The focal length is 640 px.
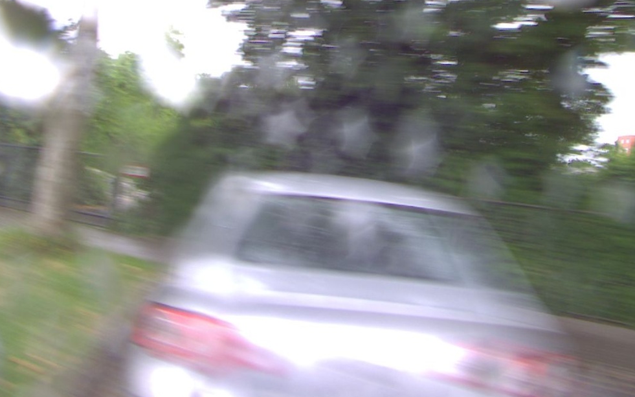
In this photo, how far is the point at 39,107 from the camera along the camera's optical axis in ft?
52.3

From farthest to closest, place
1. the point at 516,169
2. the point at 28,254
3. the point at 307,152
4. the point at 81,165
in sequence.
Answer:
the point at 307,152 → the point at 516,169 → the point at 81,165 → the point at 28,254

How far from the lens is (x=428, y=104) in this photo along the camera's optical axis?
8528 mm

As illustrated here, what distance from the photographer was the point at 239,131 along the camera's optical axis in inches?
432

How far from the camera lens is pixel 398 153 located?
9.13 metres

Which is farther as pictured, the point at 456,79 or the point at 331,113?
the point at 331,113

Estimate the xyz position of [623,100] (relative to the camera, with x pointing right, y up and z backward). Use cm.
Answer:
(473, 147, -994)

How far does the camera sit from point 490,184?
10.1 metres

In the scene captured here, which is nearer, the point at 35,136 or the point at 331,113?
the point at 331,113

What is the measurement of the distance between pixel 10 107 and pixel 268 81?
862 centimetres

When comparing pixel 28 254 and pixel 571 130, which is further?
pixel 571 130

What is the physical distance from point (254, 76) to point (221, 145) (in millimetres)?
1344

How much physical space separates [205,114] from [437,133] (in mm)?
4656

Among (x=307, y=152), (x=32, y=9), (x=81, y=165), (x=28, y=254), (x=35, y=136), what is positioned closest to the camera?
(x=28, y=254)

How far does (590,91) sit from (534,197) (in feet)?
5.81

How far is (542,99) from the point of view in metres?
8.05

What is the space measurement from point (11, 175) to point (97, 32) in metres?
9.00

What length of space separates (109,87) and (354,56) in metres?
11.6

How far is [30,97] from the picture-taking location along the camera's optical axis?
15783 mm

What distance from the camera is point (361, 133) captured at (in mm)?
9537

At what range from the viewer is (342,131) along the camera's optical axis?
9.60m

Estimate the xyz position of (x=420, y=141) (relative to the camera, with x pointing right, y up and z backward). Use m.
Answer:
(1.45, 0.77, -9.01)

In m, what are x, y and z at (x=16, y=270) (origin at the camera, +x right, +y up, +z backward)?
(-3.09, -0.71, -6.52)
